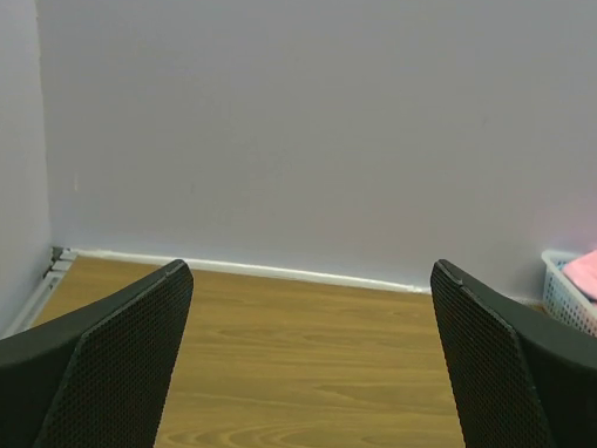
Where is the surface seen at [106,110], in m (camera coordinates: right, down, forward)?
(-0.279, -0.165, 0.679)

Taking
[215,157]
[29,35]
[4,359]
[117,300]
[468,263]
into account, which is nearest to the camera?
[4,359]

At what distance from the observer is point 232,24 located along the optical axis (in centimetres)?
62.7

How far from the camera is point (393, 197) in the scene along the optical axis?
0.767 m

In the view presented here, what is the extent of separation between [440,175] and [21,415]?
2.440 ft

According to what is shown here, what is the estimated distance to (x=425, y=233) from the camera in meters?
0.805

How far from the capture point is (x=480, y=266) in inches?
33.31

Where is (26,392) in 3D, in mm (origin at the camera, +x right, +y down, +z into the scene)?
(-42, 26, 73)

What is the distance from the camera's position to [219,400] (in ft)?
1.799

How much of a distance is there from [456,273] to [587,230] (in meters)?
0.855

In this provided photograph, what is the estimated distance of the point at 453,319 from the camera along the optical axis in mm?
126

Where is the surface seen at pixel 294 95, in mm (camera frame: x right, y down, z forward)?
(-5, -190, 678)

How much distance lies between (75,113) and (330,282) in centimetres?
47.7

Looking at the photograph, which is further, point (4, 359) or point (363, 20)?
point (363, 20)

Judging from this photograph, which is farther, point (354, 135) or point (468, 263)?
point (468, 263)

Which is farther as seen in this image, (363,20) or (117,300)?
(363,20)

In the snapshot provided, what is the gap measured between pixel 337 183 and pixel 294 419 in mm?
367

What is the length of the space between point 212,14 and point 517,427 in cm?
64.6

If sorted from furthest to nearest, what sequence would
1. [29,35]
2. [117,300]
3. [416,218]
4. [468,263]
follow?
1. [468,263]
2. [416,218]
3. [29,35]
4. [117,300]

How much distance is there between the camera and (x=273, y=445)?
50.8cm

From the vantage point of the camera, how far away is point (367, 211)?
777 millimetres

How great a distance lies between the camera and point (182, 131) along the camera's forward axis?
69.8 cm

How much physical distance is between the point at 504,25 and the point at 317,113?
0.302 meters
